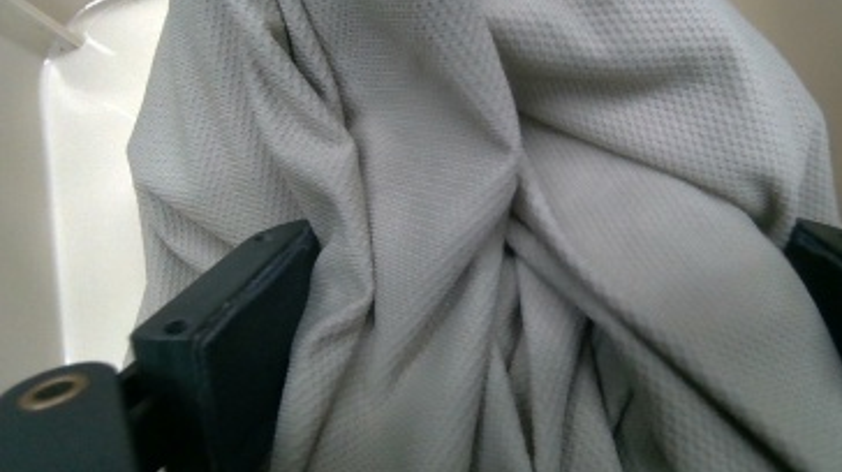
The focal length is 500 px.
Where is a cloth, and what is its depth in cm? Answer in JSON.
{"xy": [463, 109], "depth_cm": 7.1}
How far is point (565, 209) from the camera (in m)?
0.07
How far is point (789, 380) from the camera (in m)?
0.06
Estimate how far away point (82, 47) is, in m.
0.13
